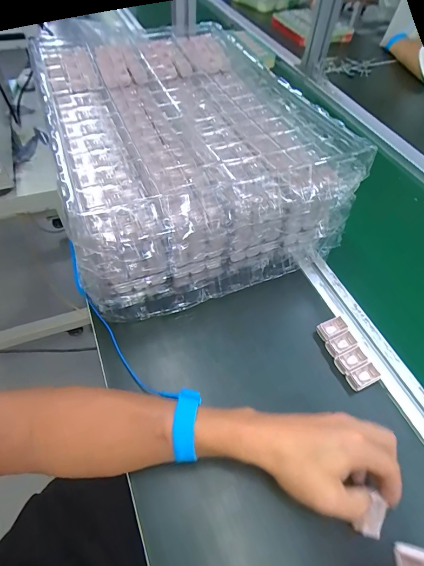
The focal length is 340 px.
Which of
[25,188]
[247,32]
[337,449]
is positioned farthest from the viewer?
[247,32]

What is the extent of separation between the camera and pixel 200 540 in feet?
1.031

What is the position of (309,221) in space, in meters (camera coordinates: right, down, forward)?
(0.125, -0.080, 0.437)

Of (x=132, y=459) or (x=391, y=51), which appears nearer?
(x=132, y=459)

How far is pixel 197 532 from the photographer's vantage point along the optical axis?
0.317m

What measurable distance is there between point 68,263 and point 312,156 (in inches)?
50.79

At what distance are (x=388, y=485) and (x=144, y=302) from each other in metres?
0.312

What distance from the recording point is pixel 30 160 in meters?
0.757

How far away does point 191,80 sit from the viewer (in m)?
0.582

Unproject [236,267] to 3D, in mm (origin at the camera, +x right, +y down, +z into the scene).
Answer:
(32, -21, 458)

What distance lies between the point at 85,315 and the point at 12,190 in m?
0.519

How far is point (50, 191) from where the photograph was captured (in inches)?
27.38

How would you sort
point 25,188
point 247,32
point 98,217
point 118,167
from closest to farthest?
point 98,217 < point 118,167 < point 25,188 < point 247,32

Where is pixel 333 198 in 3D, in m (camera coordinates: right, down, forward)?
(0.151, -0.104, 0.421)

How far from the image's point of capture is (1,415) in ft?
0.920

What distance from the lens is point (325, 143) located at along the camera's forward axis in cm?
44.6

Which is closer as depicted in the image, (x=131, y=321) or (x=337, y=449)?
(x=337, y=449)

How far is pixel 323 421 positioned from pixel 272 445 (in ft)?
0.173

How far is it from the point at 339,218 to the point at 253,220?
0.131 meters

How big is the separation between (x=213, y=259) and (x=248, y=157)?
5.66 inches

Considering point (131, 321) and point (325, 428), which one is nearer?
point (325, 428)

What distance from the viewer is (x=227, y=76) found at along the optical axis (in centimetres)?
58.5

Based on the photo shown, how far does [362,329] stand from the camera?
1.450ft
